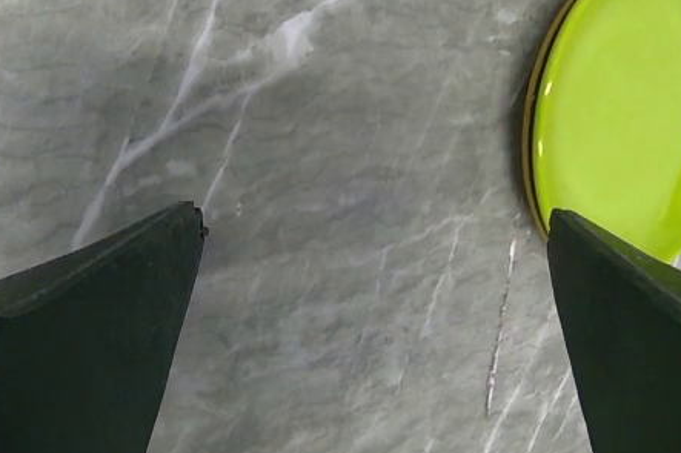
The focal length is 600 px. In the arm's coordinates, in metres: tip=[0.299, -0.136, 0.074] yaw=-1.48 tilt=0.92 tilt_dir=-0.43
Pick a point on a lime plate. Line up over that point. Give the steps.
Lime plate: at (634, 109)
Where the gripper would land: (276, 181)
Gap right in the picture ≈ 0.173 m
Gap up in the picture ≈ 0.020 m
Picture right, in the arm's axes = (cos(yaw), sin(yaw)) = (cos(-1.48), sin(-1.48)) = (0.091, -0.996)
Picture up, in the arm's axes = (-sin(yaw), cos(yaw)) = (0.996, 0.091)
Move = gap right × picture right + gap up × picture up = 0.173 × (0.091, -0.996) + 0.020 × (0.996, 0.091) = (0.036, -0.170) m
Goal = tip + move = (0.299, -0.136) + (0.036, -0.170) = (0.335, -0.306) m
Length of the move = √(0.036² + (-0.170)²) = 0.174 m
Lined up before the move (within 0.02 m)? 0.174 ≥ 0.02, so no
